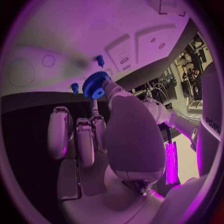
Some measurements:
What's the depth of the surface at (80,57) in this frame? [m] I'd estimate 0.095 m.
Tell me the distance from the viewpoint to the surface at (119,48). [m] It's about 0.102 m away.
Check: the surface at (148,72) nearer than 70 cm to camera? yes
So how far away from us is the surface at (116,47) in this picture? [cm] That's 9.7 cm.
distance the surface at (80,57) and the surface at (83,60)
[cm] Looks like 1.1 cm.
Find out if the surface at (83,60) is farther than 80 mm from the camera yes
